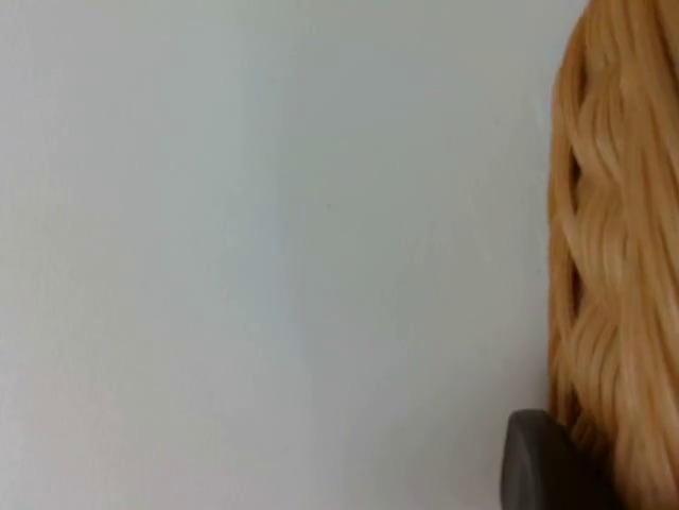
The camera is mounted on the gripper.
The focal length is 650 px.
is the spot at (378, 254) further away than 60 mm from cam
yes

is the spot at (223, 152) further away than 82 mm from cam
yes

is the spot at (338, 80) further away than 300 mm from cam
no

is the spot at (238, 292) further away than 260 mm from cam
no

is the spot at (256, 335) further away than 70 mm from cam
yes

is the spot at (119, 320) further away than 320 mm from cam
no

